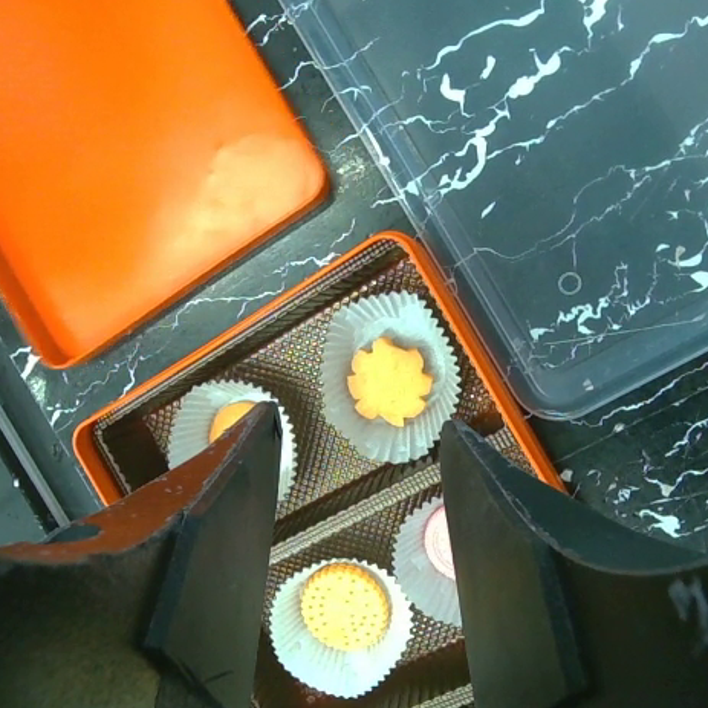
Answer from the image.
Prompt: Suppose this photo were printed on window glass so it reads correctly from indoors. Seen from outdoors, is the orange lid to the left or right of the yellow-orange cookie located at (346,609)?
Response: right

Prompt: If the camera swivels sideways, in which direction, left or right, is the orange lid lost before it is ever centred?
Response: right

